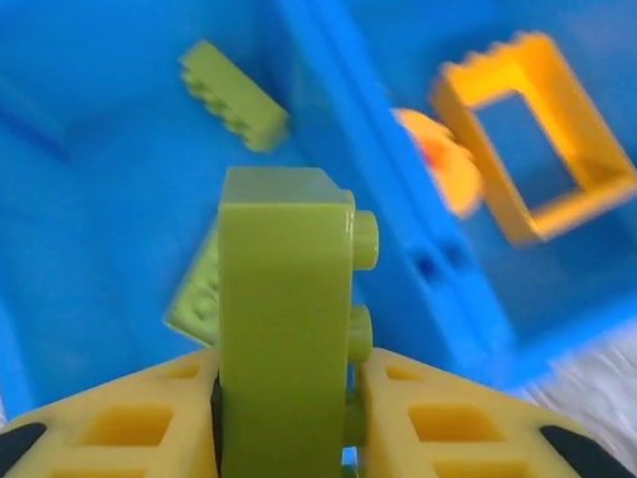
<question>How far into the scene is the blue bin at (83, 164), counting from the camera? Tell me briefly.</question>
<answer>The camera is 29.1 cm from the blue bin at (83, 164).</answer>
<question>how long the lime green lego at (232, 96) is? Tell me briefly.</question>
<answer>Roughly 6.9 cm.</answer>
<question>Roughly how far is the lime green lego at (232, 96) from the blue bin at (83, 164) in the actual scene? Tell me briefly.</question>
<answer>I'd say 10.0 cm.</answer>
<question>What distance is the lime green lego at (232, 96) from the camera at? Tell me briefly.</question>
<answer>26.7 cm.</answer>
